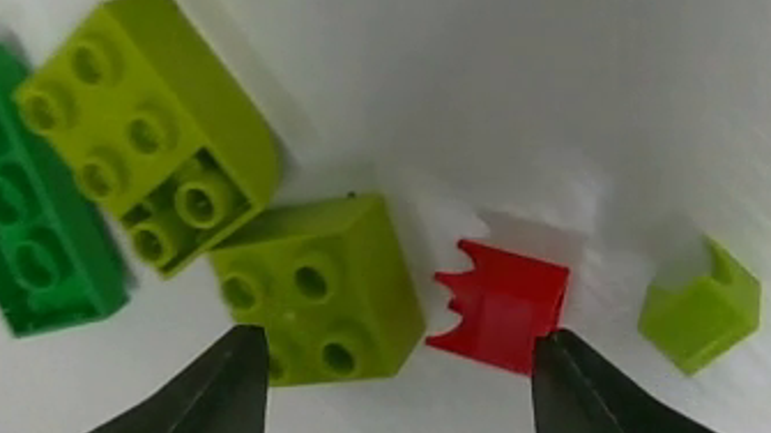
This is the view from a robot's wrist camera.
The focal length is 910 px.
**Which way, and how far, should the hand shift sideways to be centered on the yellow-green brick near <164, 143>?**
left by 4.2 cm

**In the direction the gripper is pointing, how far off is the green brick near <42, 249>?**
4.6 cm

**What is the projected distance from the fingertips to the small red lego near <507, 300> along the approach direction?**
1.6 cm

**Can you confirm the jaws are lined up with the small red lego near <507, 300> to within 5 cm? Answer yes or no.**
yes

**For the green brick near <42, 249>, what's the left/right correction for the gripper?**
left by 8.0 cm

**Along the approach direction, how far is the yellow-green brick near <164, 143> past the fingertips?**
3.7 cm

